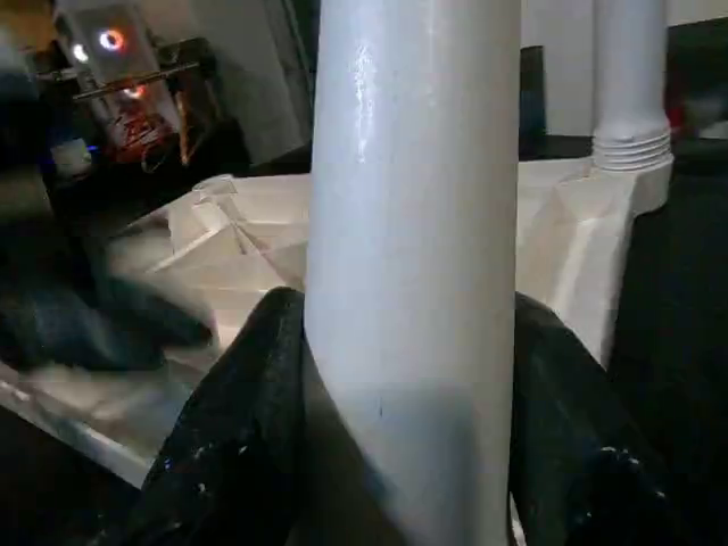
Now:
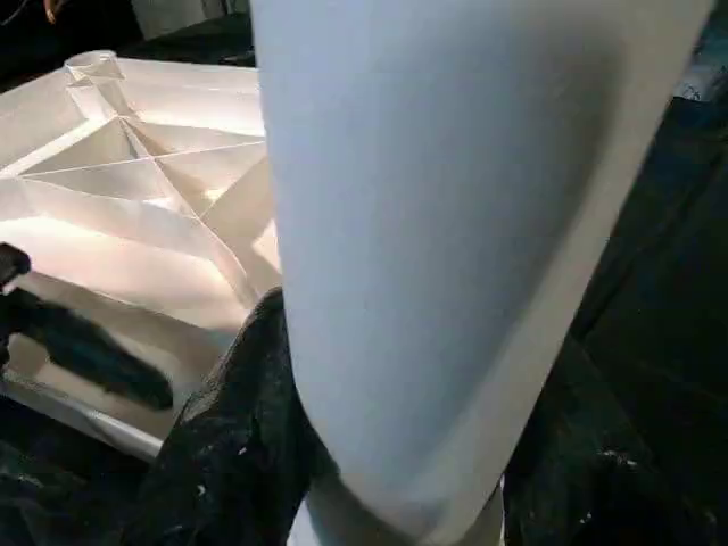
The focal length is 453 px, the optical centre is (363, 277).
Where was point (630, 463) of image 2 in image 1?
on the gripper
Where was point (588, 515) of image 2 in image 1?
on the gripper
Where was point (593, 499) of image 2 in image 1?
on the gripper
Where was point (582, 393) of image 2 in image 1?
on the gripper
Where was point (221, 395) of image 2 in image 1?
on the gripper
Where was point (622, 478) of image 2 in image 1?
on the gripper
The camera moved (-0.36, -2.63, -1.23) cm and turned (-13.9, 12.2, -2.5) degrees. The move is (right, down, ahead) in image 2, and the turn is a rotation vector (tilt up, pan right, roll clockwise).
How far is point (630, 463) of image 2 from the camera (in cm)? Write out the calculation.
In image 1: it moves with the camera, so can't triangulate
Estimated depth ≈ 5.7 cm
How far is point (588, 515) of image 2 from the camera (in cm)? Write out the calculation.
In image 1: it moves with the camera, so can't triangulate
Estimated depth ≈ 6.1 cm
